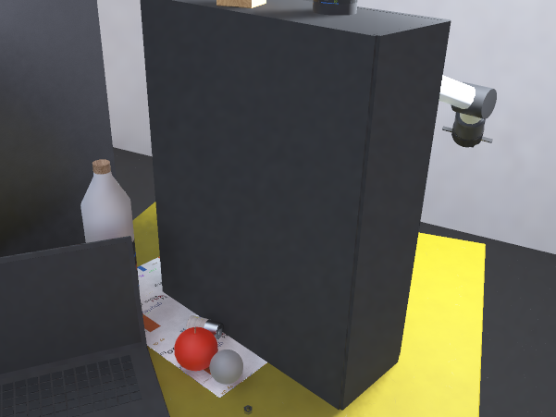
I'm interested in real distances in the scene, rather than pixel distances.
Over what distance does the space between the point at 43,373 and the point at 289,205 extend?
0.509m

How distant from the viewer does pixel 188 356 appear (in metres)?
0.978

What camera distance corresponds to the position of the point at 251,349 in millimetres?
1063

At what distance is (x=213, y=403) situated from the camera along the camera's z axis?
0.950 m

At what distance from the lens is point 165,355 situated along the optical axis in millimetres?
1048

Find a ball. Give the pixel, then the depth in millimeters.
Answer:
(226, 366), 958 millimeters

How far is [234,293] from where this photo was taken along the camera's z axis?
3.422 ft

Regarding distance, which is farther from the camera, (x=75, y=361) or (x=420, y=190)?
(x=75, y=361)

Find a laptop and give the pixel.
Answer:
(65, 344)

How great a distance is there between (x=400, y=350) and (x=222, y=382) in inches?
12.75

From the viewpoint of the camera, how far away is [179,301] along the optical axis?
1.189 meters

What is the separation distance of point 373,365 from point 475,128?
0.672 m

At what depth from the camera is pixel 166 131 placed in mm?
1031

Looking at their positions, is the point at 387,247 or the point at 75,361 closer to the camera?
the point at 387,247

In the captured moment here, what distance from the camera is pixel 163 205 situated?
1115mm

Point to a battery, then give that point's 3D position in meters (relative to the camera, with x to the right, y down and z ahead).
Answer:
(206,324), at (-0.131, 0.213, 1.081)

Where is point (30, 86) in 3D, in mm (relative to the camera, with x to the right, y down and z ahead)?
(-560, -276, 1325)

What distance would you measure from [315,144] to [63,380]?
0.576 metres

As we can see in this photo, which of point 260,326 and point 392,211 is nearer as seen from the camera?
point 392,211

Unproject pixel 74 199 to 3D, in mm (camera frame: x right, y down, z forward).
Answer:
(-538, -24, 1552)
